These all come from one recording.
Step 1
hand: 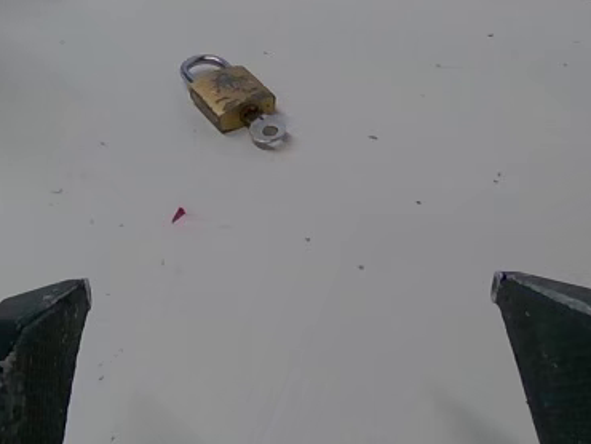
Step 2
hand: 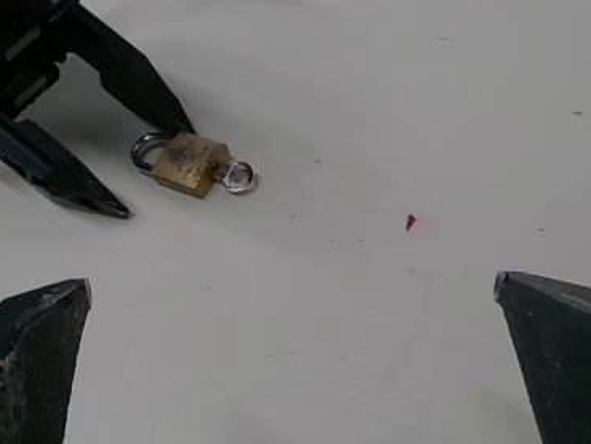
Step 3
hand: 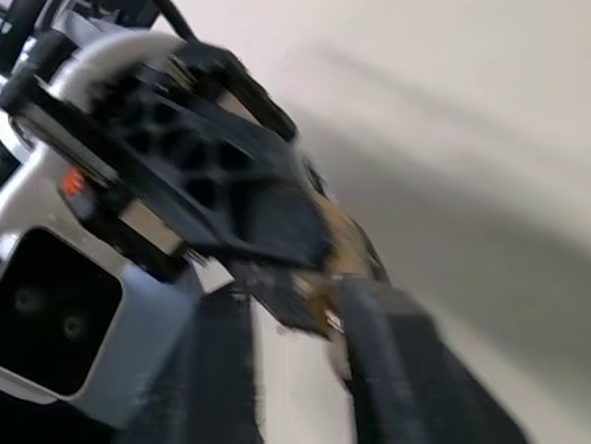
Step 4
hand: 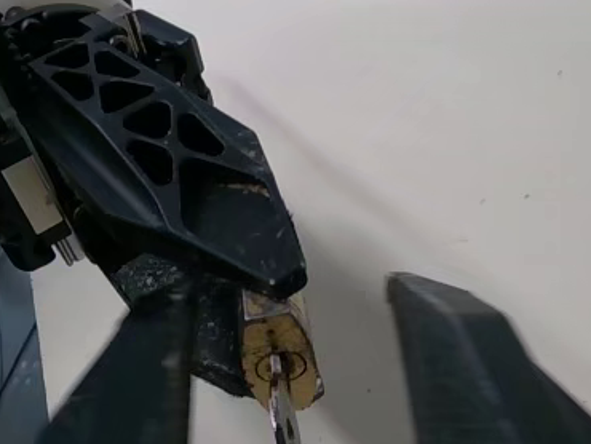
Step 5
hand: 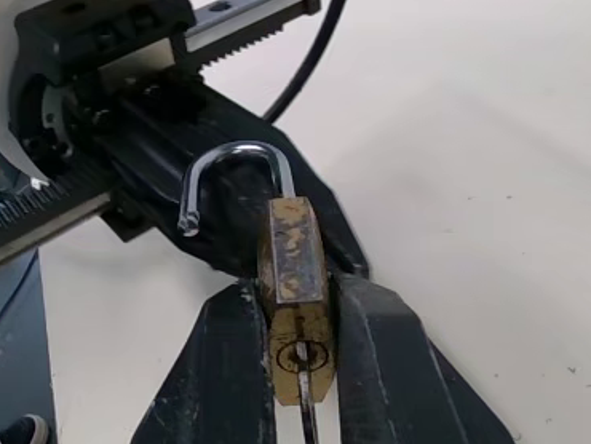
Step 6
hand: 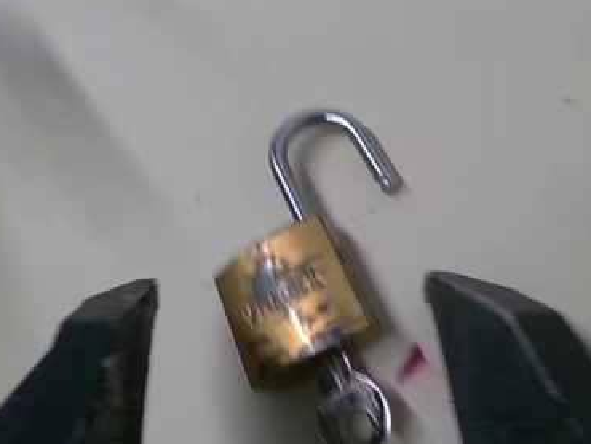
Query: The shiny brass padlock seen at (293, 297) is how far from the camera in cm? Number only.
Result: 10.5
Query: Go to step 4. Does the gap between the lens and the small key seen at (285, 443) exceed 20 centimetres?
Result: no
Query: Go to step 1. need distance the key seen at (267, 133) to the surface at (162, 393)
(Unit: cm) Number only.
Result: 10.3
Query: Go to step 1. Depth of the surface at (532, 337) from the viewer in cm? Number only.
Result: 9.5
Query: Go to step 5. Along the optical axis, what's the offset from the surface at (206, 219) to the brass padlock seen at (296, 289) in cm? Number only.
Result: -3.1
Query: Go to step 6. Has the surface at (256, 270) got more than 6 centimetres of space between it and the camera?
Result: yes
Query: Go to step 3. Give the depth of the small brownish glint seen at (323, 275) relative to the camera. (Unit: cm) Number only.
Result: 10.0
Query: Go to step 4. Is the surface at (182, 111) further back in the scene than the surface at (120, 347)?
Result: yes
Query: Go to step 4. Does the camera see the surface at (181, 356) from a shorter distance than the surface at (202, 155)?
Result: yes
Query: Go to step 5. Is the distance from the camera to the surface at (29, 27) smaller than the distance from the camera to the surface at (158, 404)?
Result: no
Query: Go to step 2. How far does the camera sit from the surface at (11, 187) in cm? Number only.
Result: 25.0
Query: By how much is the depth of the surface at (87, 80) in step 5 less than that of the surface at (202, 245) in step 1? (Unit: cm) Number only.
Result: 3.9
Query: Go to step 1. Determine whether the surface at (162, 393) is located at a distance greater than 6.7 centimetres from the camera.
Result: yes
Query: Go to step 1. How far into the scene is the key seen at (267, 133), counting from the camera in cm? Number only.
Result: 21.7
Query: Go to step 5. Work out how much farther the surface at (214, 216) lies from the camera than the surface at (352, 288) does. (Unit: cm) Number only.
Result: 3.1
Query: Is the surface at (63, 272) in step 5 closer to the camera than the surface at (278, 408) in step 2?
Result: no
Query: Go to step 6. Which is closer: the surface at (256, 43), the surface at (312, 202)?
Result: surface at (312, 202)
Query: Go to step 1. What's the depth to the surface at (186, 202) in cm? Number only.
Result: 19.4
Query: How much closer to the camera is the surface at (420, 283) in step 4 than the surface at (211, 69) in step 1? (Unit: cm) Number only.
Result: 14.2
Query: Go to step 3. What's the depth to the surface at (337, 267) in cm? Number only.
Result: 10.1
